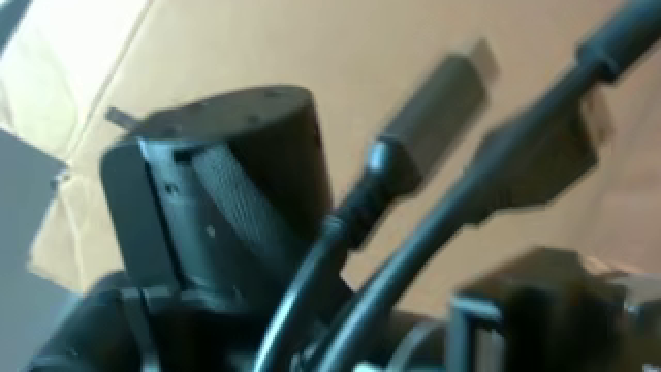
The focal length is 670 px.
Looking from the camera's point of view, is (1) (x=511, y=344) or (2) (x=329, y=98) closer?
(1) (x=511, y=344)

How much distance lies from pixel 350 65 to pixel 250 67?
0.14m

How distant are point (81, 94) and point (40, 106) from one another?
6.3 centimetres

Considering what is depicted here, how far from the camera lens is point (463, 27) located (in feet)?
3.20

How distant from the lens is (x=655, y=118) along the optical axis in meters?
0.94

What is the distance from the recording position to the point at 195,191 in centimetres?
19.7

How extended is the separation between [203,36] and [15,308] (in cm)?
351.7

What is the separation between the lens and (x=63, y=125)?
3.103 feet

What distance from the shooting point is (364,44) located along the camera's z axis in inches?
38.23

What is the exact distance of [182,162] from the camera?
0.19 m

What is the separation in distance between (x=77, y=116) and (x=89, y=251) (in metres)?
0.19

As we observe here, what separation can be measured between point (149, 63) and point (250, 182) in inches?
32.20

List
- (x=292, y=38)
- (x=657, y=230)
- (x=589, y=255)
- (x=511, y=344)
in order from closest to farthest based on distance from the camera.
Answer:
(x=511, y=344) → (x=657, y=230) → (x=589, y=255) → (x=292, y=38)

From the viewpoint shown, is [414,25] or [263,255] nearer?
[263,255]

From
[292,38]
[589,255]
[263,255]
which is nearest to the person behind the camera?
[263,255]

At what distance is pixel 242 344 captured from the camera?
0.742ft

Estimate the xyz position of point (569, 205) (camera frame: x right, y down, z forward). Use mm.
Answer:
(332, 30, 971)

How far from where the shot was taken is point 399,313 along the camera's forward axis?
22.2cm

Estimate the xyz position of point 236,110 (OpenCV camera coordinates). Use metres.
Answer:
(-0.031, -0.024, 0.220)

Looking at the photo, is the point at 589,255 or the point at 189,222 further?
the point at 589,255

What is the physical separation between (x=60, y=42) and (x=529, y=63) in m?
0.66

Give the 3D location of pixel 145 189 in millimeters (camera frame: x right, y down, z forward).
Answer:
(-58, 1, 206)

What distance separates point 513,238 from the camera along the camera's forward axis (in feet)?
3.17
